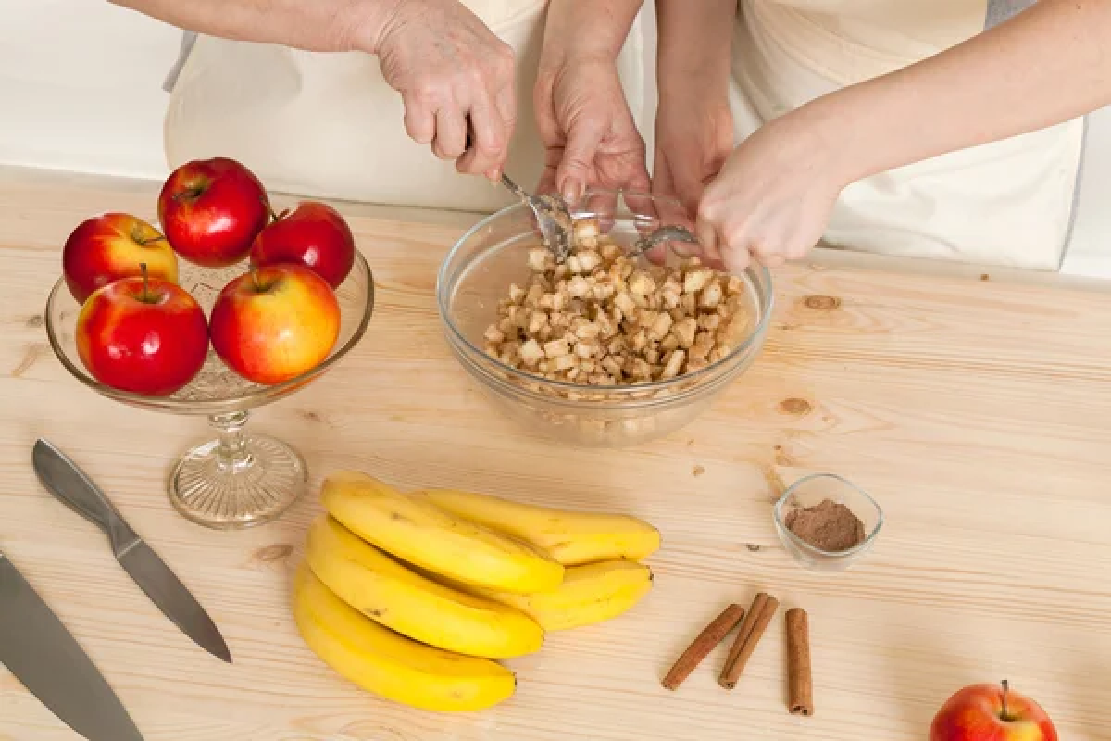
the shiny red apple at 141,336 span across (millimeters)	79
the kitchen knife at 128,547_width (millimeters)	20
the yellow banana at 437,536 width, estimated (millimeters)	36
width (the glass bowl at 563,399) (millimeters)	210
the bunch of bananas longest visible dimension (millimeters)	217
